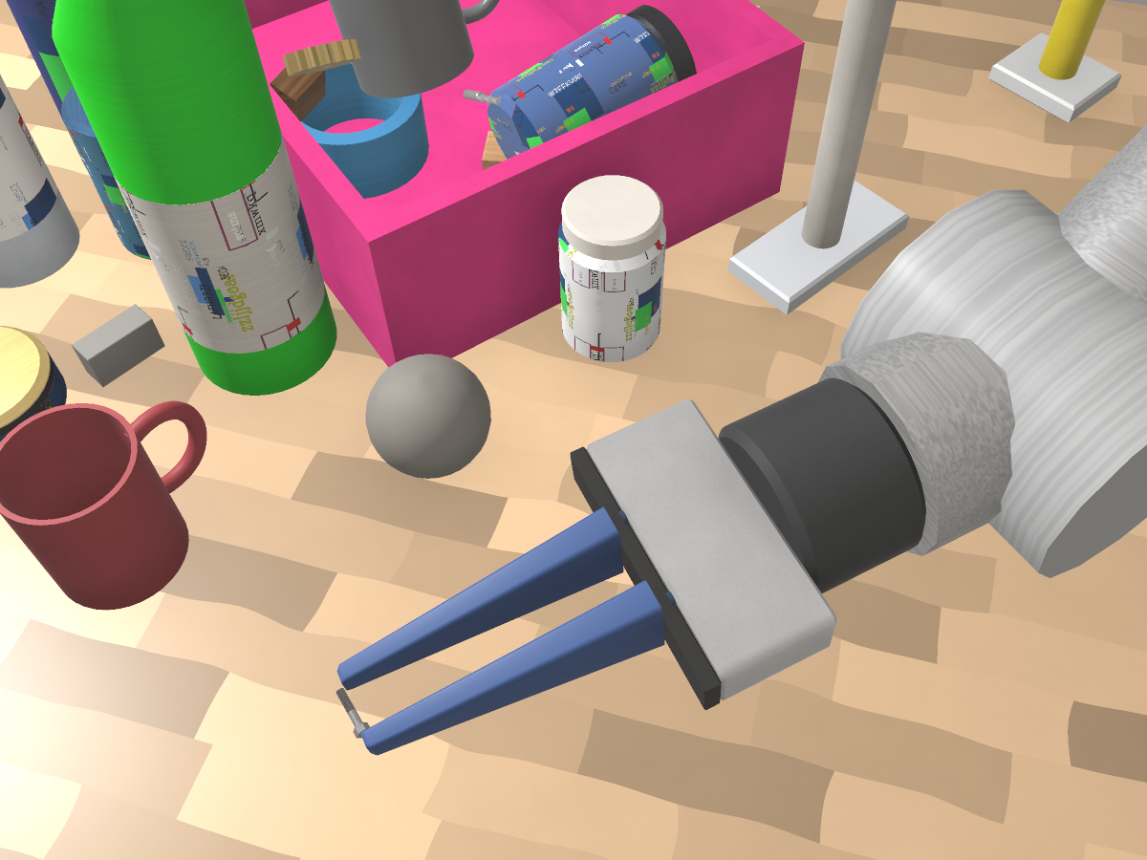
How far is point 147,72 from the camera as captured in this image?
0.502 metres

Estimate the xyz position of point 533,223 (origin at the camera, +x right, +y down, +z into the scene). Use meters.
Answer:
(-0.023, -0.121, 0.661)

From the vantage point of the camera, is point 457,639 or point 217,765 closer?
point 457,639

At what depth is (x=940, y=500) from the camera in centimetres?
37.0

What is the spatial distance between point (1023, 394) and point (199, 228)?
40.7 cm

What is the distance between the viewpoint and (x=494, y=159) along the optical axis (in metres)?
0.765

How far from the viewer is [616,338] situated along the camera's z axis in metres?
0.674

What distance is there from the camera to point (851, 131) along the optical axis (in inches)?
25.84

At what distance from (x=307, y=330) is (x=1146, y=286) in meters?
0.456

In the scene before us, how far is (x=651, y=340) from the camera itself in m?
0.693

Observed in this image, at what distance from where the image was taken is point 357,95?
82.1cm

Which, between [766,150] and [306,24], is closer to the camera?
[766,150]

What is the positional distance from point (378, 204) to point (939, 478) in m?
0.516

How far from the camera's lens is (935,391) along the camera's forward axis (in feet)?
1.221

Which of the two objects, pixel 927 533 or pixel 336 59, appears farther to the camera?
pixel 336 59

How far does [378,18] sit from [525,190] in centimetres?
17.4

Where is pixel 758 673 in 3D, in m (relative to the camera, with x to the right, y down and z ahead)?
(0.060, 0.078, 0.364)
